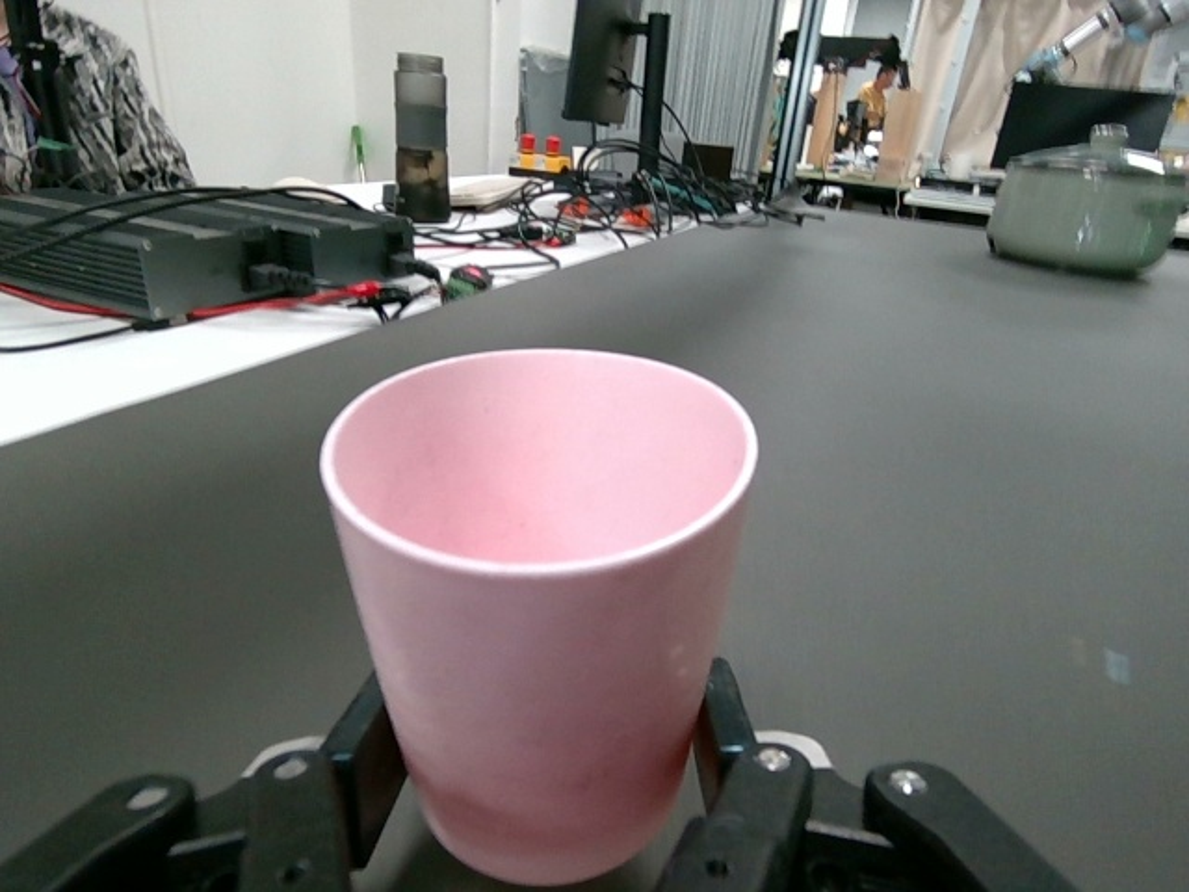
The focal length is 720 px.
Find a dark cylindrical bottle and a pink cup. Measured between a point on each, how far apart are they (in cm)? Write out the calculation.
Dark cylindrical bottle: at (418, 82), depth ≈ 94.2 cm
Pink cup: at (539, 502), depth ≈ 15.8 cm
Offset in the image plane ≈ 54.8 cm
Depth offset = 94.2 - 15.8 = 78.4 cm
Total distance = √(offset in the image plane² + depth offset²) = √(54.8² + 78.4²) = 95.7 cm
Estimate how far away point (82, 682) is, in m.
0.193
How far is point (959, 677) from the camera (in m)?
0.224
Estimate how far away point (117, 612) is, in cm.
21.9
